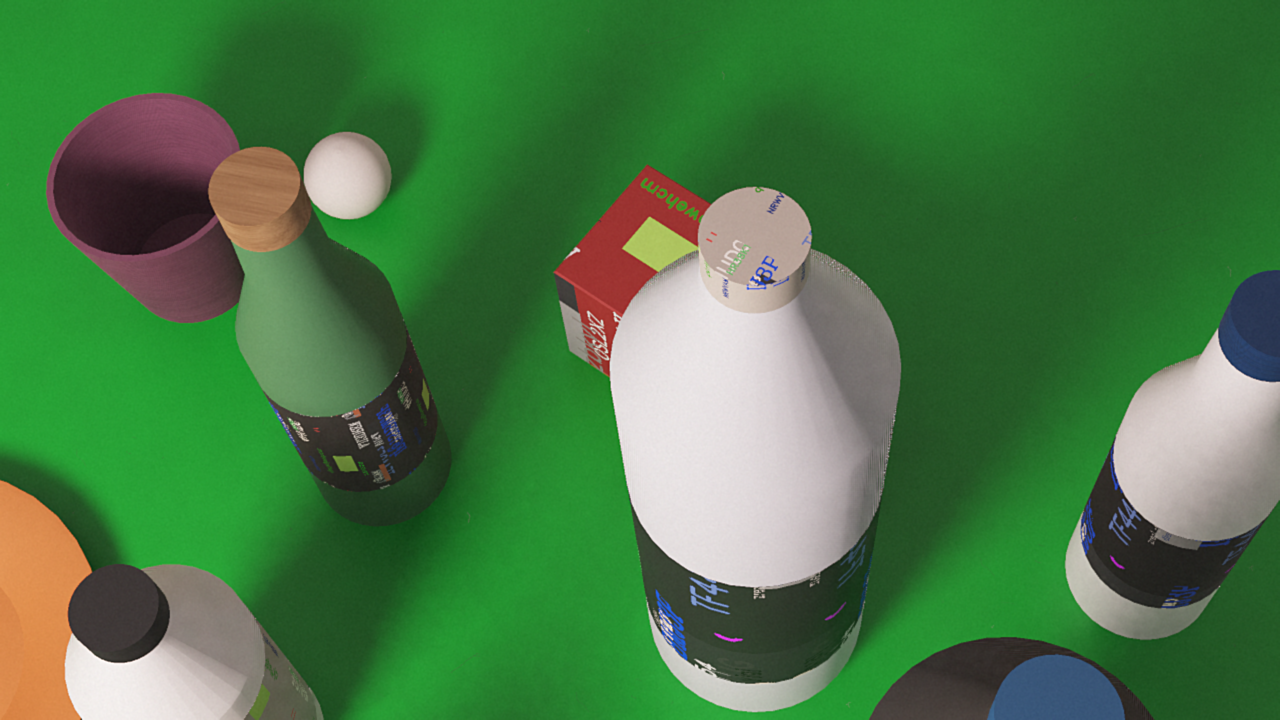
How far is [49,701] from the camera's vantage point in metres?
0.754

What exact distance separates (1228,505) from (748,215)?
23.3cm

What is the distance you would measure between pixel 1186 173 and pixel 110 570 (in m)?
0.512

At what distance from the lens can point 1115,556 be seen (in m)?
0.696

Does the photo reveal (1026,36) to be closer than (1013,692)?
No

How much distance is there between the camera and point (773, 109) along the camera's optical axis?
874 mm

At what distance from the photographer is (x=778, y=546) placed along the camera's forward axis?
1.887 ft

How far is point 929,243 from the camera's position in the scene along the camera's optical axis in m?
0.838

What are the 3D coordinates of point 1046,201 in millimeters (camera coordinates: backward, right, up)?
(-844, 186, 73)

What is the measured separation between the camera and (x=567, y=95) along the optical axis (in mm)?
884

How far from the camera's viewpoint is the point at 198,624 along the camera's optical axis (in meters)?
0.628

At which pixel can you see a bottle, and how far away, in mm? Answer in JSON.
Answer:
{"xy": [755, 452], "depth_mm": 528}

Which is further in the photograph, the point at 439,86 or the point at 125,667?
the point at 439,86

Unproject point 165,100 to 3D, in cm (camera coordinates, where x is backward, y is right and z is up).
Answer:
(-79.9, -20.6, 11.2)

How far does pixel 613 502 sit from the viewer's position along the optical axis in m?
0.791

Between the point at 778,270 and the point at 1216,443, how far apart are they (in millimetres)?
202

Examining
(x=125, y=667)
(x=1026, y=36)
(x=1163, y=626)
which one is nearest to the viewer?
(x=125, y=667)

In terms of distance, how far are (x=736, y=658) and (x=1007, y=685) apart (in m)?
0.260
